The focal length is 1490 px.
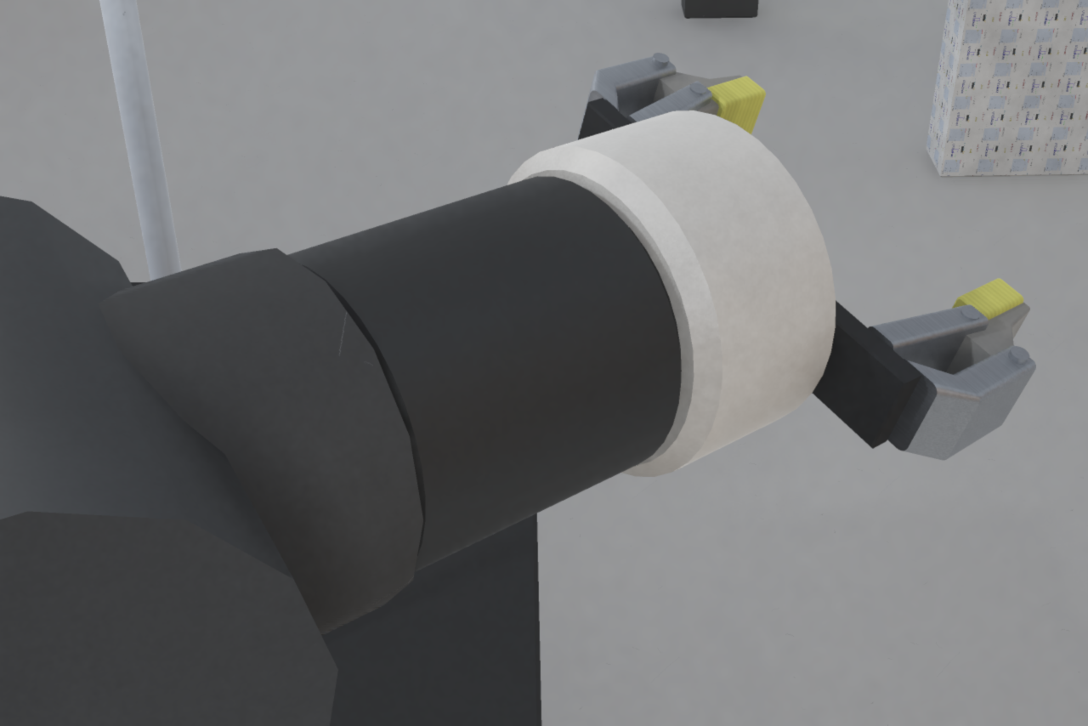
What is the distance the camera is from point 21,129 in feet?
8.068

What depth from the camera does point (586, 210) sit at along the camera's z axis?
305 mm

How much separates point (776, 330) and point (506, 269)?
0.211 ft

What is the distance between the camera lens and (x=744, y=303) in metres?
0.308

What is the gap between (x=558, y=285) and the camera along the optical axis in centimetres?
29.0

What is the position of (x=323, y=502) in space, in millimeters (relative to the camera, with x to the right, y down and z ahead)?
(-38, 24, 254)

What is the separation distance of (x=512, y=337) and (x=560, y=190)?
0.144ft

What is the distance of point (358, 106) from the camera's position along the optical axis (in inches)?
99.38

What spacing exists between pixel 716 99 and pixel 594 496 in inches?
50.70

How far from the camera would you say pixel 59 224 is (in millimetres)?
283

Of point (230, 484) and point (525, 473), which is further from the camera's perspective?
point (525, 473)

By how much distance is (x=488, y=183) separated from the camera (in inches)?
90.10

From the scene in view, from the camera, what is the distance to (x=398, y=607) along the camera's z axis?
0.611 m

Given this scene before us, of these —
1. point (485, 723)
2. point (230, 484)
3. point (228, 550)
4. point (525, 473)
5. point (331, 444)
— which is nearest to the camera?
point (228, 550)

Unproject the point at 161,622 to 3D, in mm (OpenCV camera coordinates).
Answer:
(-54, 37, 211)

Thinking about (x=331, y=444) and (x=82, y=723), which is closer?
(x=82, y=723)

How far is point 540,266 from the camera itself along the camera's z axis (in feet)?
0.955

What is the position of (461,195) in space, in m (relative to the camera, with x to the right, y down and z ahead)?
(-0.126, -0.255, 2.257)

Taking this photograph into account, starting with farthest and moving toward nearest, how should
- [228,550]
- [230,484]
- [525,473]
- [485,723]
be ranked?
1. [485,723]
2. [525,473]
3. [230,484]
4. [228,550]

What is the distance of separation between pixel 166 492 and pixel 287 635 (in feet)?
0.102

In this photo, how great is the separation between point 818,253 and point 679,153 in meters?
0.037

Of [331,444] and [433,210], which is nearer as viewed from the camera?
[331,444]
